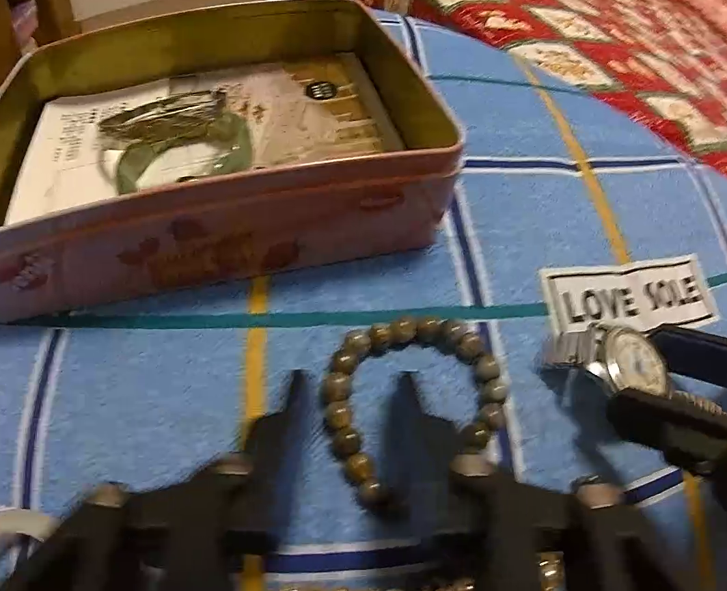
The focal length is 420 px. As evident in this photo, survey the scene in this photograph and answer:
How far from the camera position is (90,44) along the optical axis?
17.0 centimetres

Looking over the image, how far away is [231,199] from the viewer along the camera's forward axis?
0.117 metres

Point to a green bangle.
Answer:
[181, 154]

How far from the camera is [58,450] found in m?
0.105

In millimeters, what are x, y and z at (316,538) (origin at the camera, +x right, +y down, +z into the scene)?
(-13, 70, 105)

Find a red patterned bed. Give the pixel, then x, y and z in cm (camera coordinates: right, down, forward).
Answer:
(618,31), at (34.8, -34.6, 40.3)

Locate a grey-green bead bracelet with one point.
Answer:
(345,407)

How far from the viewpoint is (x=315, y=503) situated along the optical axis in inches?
4.38

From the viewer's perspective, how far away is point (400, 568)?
102 mm

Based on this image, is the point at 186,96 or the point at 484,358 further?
the point at 186,96

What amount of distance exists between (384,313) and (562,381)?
70 millimetres

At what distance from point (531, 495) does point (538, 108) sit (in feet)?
0.734

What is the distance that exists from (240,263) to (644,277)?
174 mm

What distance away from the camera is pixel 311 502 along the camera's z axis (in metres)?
0.111

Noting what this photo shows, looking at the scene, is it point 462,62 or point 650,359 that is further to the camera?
point 462,62

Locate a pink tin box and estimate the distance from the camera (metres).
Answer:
(208,243), 0.128 metres

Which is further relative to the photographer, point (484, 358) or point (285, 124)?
point (285, 124)

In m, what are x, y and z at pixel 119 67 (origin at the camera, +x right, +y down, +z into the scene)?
(-0.144, -0.134, 0.191)

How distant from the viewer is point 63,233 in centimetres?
10.4

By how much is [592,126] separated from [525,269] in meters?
0.129

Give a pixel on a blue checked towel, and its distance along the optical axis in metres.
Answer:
[106,421], 0.114 metres

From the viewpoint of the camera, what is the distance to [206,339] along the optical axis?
135 millimetres
